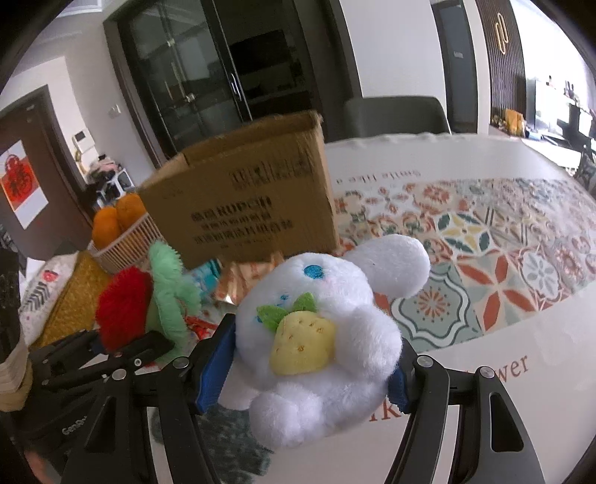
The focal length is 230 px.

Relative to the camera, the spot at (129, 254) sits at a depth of 38cm.
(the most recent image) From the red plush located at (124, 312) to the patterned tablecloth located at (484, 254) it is 37cm.
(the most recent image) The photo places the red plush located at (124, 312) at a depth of 11cm.
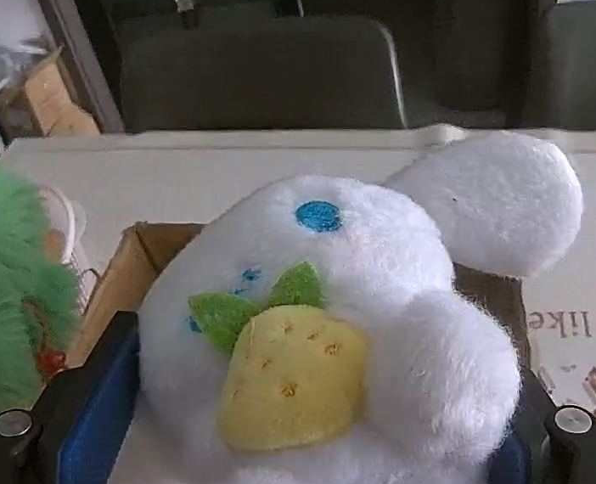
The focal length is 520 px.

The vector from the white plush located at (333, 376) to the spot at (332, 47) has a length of 55cm.
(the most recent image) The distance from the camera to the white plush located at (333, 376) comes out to 8cm.
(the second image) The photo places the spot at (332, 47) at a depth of 57cm.
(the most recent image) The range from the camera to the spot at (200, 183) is 59cm.
